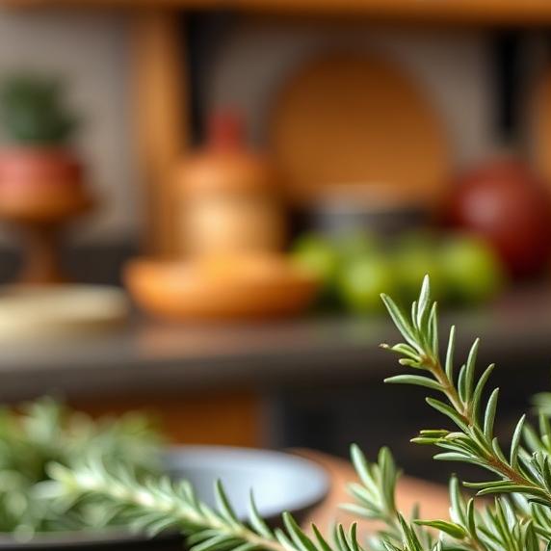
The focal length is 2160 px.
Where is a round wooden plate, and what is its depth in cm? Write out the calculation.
Position in the image: (357, 131)
Edge pixels: (271, 114), (448, 151)
Span in pixels = √((448 − 271)² + (151 − 114)²) = 181 px
True span ≈ 23.0 cm
Distance from the camera = focal length × true span / span in pixels = 2160 × 23.0 / 181 = 274.5 cm
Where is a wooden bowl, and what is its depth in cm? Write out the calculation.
Position in the image: (222, 287)
Edge pixels: (127, 287), (317, 289)
Span in pixels = √((317 − 127)² + (289 − 287)²) = 190 px
True span ≈ 20.8 cm
Distance from the camera = focal length × true span / span in pixels = 2160 × 20.8 / 190 = 236.5 cm
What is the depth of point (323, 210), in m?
2.604
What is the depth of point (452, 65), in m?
2.818
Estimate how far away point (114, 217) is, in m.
2.652
